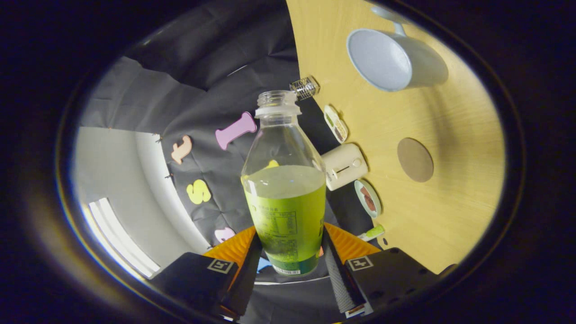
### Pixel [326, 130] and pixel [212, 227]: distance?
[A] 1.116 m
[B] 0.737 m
A

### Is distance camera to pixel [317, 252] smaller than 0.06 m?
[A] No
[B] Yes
A

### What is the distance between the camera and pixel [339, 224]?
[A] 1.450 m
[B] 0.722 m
B

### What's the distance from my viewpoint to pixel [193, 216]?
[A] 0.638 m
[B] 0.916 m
B

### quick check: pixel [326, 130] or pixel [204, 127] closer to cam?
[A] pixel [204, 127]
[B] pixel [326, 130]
B

